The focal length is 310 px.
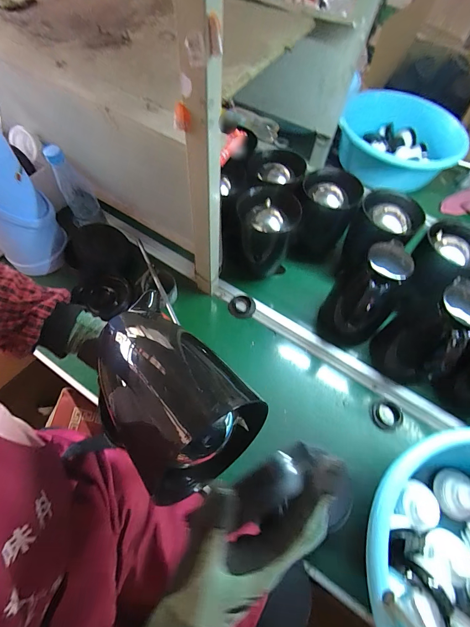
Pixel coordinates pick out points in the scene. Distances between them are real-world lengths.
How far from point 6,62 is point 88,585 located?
2.850 feet

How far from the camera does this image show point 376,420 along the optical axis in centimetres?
60.9

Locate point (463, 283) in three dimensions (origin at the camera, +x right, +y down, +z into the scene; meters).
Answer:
(0.401, -0.053, 0.545)

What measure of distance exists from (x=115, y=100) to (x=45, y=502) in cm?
59.1

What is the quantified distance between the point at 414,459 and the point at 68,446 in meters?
0.51

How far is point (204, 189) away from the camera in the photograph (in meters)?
0.51

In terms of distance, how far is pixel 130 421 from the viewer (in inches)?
12.53

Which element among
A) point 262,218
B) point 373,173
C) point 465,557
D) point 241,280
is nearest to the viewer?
point 465,557

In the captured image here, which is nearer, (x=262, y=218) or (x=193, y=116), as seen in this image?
(x=193, y=116)

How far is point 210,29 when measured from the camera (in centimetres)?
30.5

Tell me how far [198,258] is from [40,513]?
528 millimetres

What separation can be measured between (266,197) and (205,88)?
0.31 metres

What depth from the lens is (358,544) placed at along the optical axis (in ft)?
1.66

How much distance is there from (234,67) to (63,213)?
51.2 centimetres

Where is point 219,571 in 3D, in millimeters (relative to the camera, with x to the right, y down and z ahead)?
(-11, 172, 207)

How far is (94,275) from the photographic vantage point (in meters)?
0.69

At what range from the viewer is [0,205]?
22.19 inches

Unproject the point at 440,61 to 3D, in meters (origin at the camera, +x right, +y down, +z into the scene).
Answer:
(1.096, -1.343, 1.657)

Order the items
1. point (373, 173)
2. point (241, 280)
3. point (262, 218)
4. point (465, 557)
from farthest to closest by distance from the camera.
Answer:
1. point (373, 173)
2. point (241, 280)
3. point (262, 218)
4. point (465, 557)

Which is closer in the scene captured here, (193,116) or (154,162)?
(193,116)

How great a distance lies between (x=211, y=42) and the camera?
0.32 metres

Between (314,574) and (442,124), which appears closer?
(314,574)

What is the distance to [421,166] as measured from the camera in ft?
2.82
